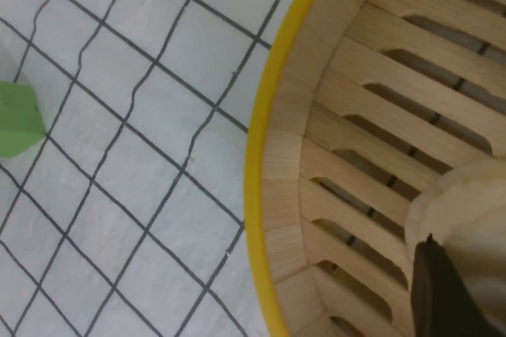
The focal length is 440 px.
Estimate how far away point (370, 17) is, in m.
0.169
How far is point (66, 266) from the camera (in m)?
0.267
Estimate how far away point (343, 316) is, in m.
0.169
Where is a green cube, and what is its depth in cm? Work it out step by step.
Pixel: (15, 121)
Edges: (17, 84), (17, 154)
Size in pixels = 154 - 84 = 70 px
Physical size ~ 4.5 cm
Distance from the camera = focal length * physical size / size in pixels = 440 * 4.5 / 70 = 28.3 cm
